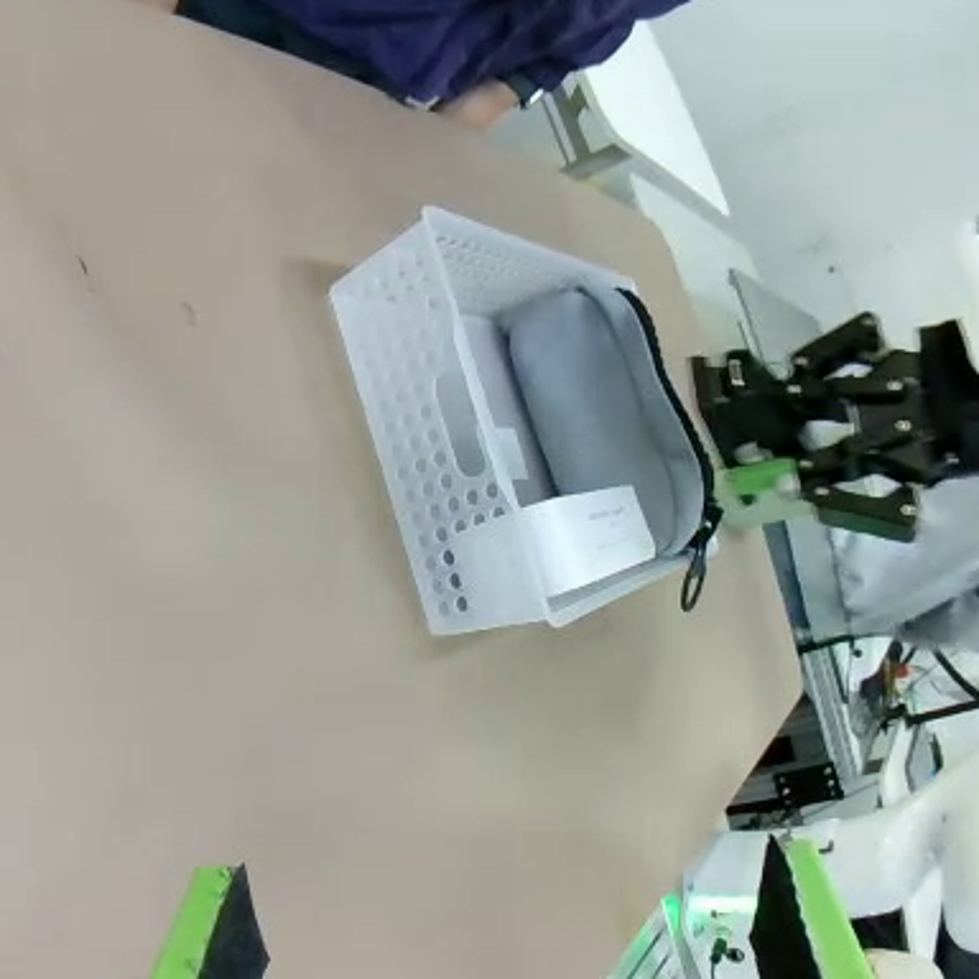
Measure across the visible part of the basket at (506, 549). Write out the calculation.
Real span ≈ 21.4 cm
Opposite edges: (459, 216), (578, 617)
Span in pixels = √((578 - 459)² + (617 - 216)²) = 418 px
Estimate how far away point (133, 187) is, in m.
0.373
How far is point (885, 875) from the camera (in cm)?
83.6
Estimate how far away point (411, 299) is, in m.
0.433
